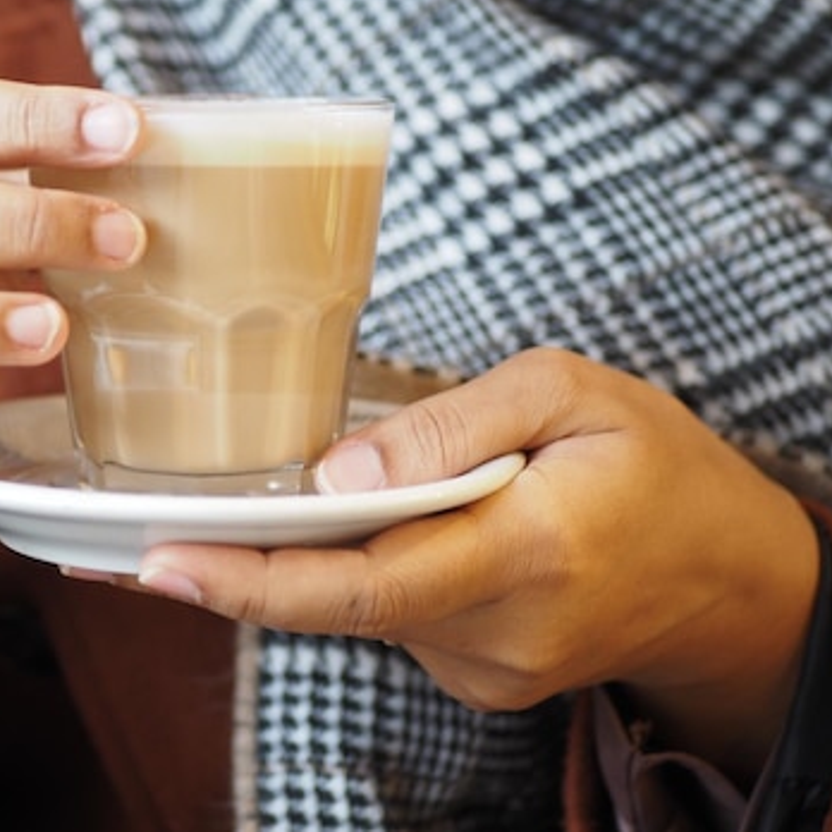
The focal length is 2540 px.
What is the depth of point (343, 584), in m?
0.567
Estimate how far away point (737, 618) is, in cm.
71.2
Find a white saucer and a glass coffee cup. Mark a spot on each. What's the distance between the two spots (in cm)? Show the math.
White saucer: at (125, 527), depth ≈ 54.3 cm
Glass coffee cup: at (225, 292), depth ≈ 59.2 cm
Gap across the image ≈ 5.5 cm
Depth gap = 59.2 - 54.3 = 4.9 cm
Distance = √(gap across the image² + depth gap²) = √(5.5² + 4.9²) = 7.4 cm
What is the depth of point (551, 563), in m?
0.611
